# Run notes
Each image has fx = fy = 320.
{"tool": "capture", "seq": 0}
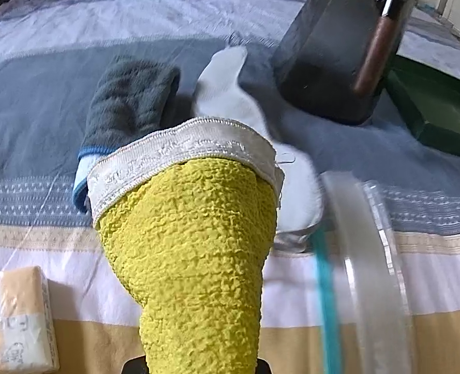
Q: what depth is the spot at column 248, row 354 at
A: ~6.8 centimetres.
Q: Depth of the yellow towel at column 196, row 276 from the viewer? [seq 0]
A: ~7.5 centimetres.
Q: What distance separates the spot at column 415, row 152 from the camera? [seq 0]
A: ~33.3 centimetres.
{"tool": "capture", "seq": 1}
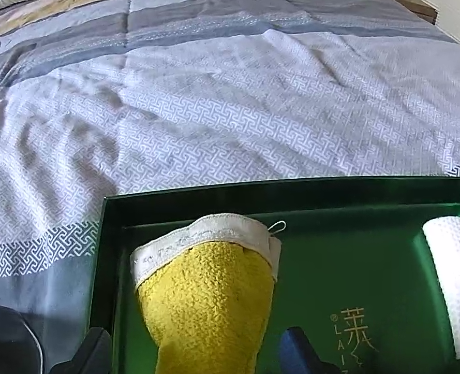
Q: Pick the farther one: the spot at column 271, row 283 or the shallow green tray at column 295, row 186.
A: The shallow green tray at column 295, row 186.
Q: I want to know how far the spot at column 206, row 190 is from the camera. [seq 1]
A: ~19.3 centimetres.
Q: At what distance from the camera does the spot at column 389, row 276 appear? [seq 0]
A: ~21.5 centimetres.
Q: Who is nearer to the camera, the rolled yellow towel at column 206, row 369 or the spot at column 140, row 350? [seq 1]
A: The rolled yellow towel at column 206, row 369.
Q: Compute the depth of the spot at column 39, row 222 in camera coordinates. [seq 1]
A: ~21.3 centimetres.
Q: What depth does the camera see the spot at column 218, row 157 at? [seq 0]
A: ~9.5 centimetres.
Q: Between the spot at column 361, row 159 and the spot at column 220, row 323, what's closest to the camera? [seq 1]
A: The spot at column 220, row 323.
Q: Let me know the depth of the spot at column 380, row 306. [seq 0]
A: ~19.9 centimetres.
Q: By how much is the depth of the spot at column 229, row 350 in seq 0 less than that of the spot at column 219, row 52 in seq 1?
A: 32.1 centimetres.
